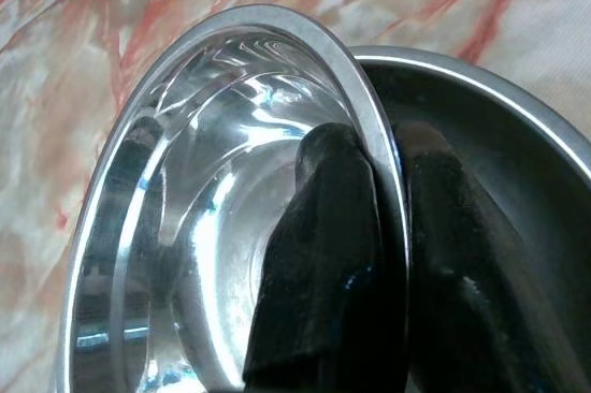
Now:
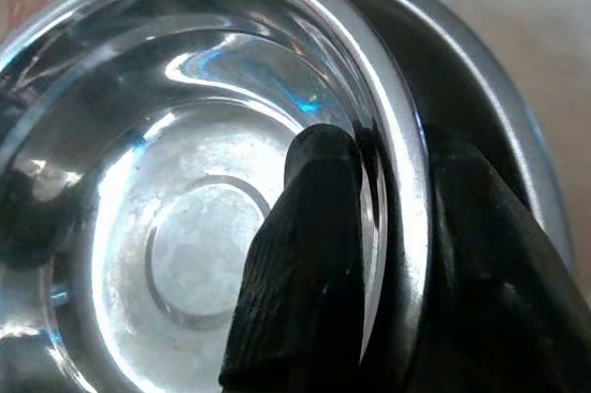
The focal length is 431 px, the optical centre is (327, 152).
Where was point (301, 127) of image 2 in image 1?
hidden
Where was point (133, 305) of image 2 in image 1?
hidden
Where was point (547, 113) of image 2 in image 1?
out of view
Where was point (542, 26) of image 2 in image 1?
out of view
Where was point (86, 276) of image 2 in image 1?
[213, 356]
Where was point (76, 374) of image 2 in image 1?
out of view
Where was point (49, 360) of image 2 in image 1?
out of view
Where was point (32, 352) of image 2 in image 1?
out of view
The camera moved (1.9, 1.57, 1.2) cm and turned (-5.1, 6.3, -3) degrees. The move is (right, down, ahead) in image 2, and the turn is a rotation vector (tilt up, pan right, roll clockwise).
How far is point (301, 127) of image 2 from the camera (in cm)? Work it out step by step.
Same point in image 1: hidden, so can't triangulate
Estimated depth ≈ 13.1 cm
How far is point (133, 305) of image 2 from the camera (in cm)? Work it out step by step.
Same point in image 1: hidden, so can't triangulate
Estimated depth ≈ 13.6 cm
